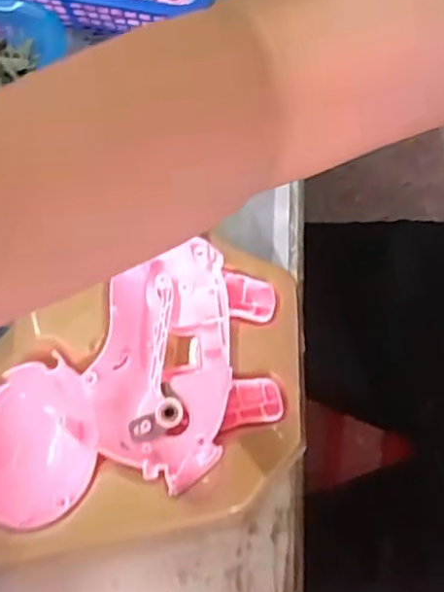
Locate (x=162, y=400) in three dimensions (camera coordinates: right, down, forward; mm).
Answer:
(-29, 50, 338)

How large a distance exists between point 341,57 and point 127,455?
213 millimetres

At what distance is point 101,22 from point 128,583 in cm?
36.5

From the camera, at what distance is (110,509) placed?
308 millimetres

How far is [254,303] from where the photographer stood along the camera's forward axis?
36.9cm

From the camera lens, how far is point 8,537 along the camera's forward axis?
30.4 centimetres

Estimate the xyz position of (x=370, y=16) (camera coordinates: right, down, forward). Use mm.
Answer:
(53, -99, 212)

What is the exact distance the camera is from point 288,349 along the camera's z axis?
35.7 centimetres

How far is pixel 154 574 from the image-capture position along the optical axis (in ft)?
1.145

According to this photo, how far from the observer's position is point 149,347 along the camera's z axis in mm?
354

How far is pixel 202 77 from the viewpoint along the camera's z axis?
0.213m

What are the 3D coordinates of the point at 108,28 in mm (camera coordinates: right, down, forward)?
(-87, -205, 465)

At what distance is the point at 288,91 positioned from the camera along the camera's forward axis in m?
0.217

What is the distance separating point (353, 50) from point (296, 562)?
0.254m

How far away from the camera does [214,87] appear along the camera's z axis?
0.699 feet
